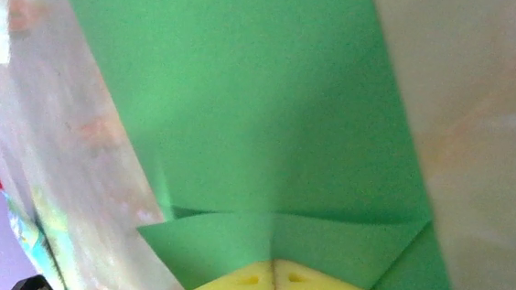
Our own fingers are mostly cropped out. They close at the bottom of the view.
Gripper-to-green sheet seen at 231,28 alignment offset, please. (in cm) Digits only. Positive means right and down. [-0.9, -6.1]
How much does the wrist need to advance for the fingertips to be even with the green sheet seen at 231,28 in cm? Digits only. 0.9
